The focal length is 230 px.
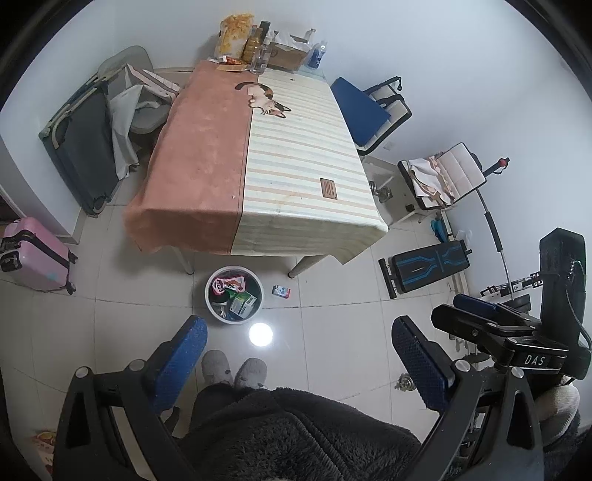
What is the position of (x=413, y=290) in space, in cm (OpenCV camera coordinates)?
(86.4, 29.2, 151.6)

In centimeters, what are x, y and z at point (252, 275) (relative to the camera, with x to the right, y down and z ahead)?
(-18.8, 10.3, 95.4)

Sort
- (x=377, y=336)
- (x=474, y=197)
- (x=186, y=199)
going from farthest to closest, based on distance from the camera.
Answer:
(x=474, y=197) → (x=377, y=336) → (x=186, y=199)

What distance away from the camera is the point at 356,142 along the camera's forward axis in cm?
136.1

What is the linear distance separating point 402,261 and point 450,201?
0.652 metres

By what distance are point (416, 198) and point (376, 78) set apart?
0.917 m

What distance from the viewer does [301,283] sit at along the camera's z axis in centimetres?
131.1

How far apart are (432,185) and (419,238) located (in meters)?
0.629

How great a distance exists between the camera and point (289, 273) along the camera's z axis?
4.241ft

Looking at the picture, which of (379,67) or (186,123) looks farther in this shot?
(379,67)

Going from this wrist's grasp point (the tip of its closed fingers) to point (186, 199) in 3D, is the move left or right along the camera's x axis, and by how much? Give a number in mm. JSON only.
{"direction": "left", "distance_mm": 265}

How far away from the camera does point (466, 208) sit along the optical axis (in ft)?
6.086

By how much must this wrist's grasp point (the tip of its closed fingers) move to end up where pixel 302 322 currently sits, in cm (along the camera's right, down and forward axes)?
(3.6, 36.0, 109.1)

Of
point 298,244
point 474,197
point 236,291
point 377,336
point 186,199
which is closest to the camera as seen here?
point 186,199

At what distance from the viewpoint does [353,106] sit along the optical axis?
4.050 feet

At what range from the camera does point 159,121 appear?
0.909 m

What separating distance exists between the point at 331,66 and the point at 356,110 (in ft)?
1.148

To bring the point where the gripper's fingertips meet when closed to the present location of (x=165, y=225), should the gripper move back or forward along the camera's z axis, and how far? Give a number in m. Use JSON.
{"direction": "forward", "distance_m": 0.391}

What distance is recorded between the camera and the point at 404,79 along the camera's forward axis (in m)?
1.123

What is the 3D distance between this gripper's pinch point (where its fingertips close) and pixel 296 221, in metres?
0.493

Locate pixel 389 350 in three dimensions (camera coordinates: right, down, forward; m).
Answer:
(0.634, 0.680, 1.352)

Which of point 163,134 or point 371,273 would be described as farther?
point 371,273

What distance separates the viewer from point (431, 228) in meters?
2.119

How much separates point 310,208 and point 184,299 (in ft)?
2.646

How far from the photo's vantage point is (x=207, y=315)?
103.8 cm

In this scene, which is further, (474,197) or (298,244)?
(474,197)

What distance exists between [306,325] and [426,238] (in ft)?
5.103
